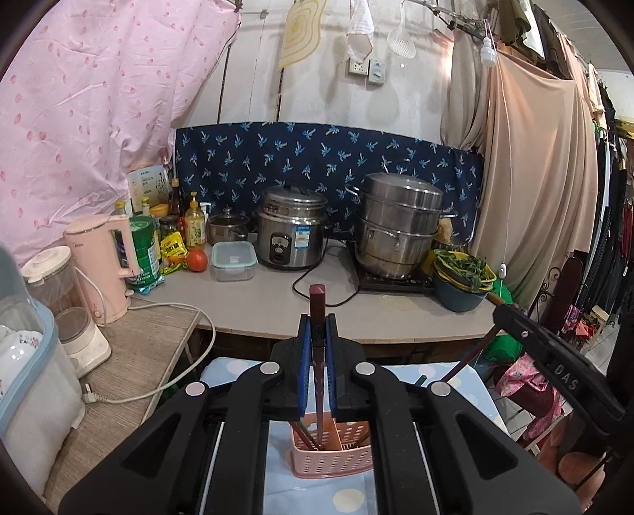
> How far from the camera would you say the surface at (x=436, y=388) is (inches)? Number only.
2.3
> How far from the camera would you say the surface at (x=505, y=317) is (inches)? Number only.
5.9
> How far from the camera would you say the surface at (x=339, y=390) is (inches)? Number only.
2.7
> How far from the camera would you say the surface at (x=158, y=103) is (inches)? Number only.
24.8
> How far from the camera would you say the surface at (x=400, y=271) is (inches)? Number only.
30.3
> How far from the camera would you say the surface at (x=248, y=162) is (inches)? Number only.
37.9
